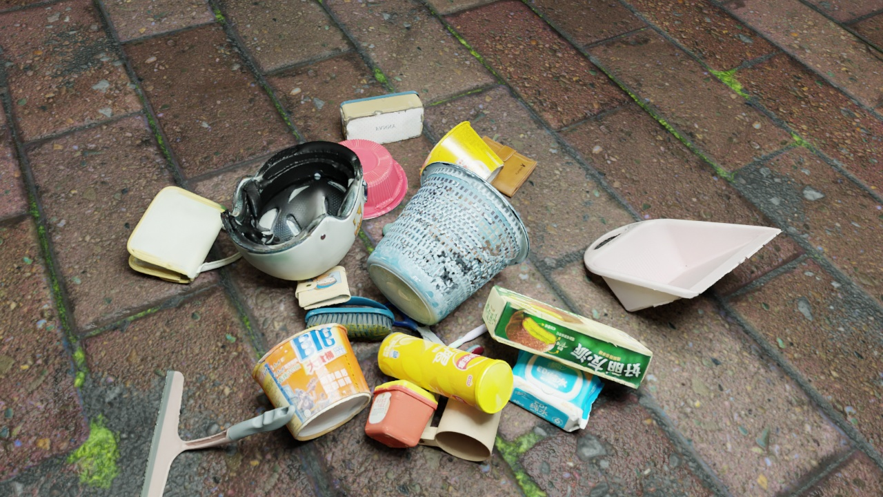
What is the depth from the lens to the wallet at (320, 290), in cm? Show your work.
Opposite edges: (295, 294), (347, 282)
Physical size across the view ≈ 9.0 cm
Size in the image = √((347 − 295)² + (294 − 282)²) = 53 px
Focal length ≈ 630 px
Distance = focal length × physical size ÷ size in the image = 630 × 9.0 ÷ 53 = 107.0 cm
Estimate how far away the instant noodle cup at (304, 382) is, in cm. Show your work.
Opposite edges: (254, 379), (346, 329)
Physical size across the view ≈ 15.0 cm
Size in the image = √((346 − 254)² + (379 − 329)²) = 105 px
Distance = focal length × physical size ÷ size in the image = 630 × 15.0 ÷ 105 = 90.0 cm
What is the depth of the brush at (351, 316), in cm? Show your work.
Opposite edges: (308, 311), (391, 332)
Physical size across the view ≈ 13.9 cm
Size in the image = √((391 − 308)² + (332 − 311)²) = 86 px
Distance = focal length × physical size ÷ size in the image = 630 × 13.9 ÷ 86 = 101.8 cm
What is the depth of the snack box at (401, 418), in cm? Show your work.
Opposite edges: (413, 383), (383, 443)
Physical size across the view ≈ 9.6 cm
Size in the image = √((413 − 383)² + (443 − 383)²) = 67 px
Distance = focal length × physical size ÷ size in the image = 630 × 9.6 ÷ 67 = 90.3 cm
